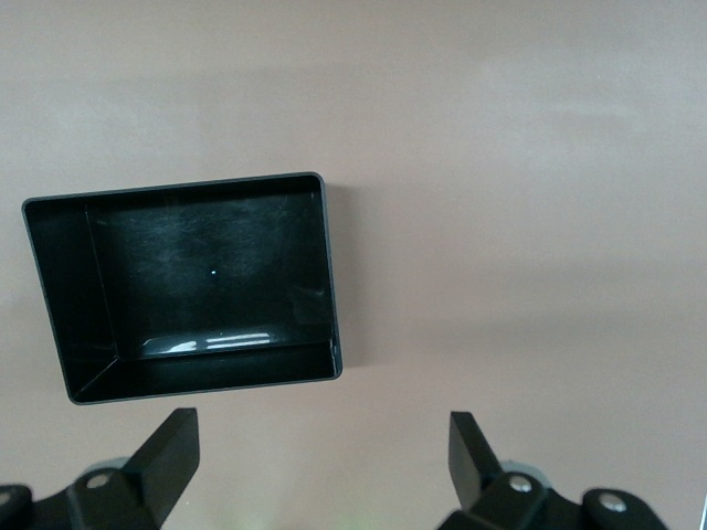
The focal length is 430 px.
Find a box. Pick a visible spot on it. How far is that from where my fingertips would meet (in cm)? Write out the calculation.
Where the fingertips would meet: pixel (328, 422), depth ≈ 16.4 cm
Box: pixel (178, 188), depth ≈ 46.5 cm
Forward = object depth − fingertip depth = 46.5 − 16.4 = 30.1 cm
Right of the fingertips ≈ -18.3 cm
Down from the fingertips ≈ -14.5 cm
Distance = √(forward² + right² + down²) = √(30.1² + (-18.3)² + (-14.5)²) = 38.1 cm
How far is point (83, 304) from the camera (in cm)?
53.0
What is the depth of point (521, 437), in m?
0.63
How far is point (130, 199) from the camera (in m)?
0.53
